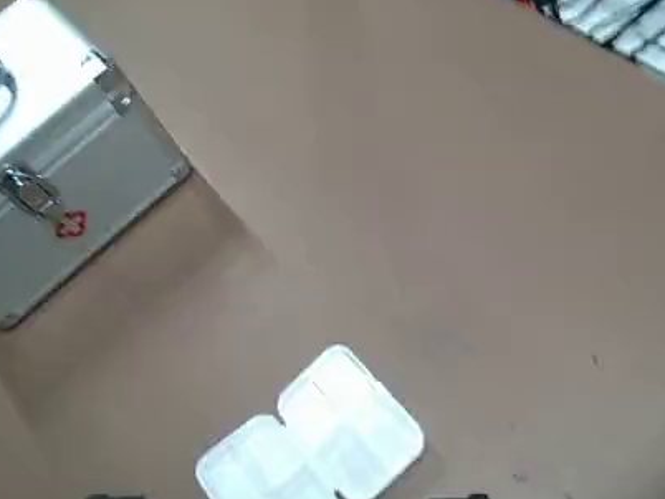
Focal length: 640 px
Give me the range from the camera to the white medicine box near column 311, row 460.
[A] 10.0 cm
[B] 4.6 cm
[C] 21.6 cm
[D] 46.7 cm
[D] 46.7 cm

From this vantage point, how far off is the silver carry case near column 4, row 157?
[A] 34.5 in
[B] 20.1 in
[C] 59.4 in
[B] 20.1 in

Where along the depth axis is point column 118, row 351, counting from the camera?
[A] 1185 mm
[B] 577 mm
[B] 577 mm

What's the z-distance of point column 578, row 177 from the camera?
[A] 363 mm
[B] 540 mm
[B] 540 mm

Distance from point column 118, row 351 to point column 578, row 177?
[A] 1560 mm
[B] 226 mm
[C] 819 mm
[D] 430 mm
[D] 430 mm

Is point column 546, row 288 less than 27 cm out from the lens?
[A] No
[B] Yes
[A] No

